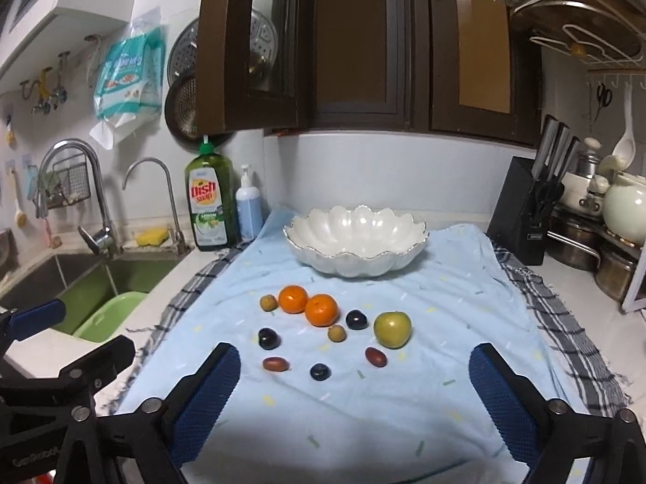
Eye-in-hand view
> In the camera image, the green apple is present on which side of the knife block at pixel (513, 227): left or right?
left
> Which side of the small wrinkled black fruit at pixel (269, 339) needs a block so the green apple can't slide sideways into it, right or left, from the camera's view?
right
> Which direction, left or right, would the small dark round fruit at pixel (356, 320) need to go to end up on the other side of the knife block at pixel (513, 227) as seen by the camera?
right
